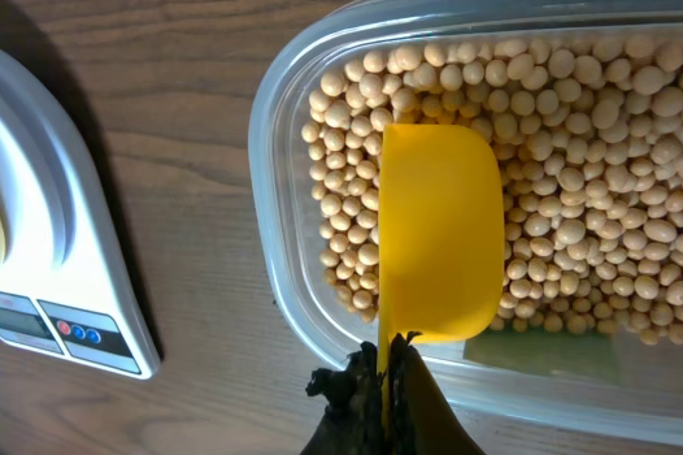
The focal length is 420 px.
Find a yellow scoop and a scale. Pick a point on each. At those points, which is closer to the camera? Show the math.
Yellow scoop: at (442, 200), depth: about 10.6 cm
Scale: at (55, 303), depth: about 27.6 cm
Comparison: 10.6 < 27.6
Closer: yellow scoop
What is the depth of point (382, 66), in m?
0.117
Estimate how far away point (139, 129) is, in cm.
22.3
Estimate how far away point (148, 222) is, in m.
0.249
